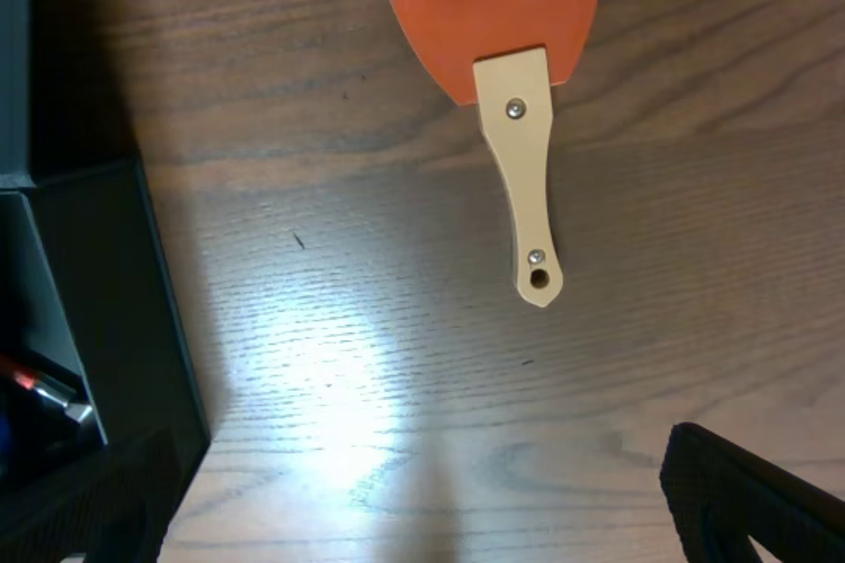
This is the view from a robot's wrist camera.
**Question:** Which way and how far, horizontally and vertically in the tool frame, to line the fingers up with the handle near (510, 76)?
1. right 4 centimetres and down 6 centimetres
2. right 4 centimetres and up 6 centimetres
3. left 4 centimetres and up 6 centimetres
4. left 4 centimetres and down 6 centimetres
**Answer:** 2

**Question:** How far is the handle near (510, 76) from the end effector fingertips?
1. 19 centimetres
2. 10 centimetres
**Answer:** 1

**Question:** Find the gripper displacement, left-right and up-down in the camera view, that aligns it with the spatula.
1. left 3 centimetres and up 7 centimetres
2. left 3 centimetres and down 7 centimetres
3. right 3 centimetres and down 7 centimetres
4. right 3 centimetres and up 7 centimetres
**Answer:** 4

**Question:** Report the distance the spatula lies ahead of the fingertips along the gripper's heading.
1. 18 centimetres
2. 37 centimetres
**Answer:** 1

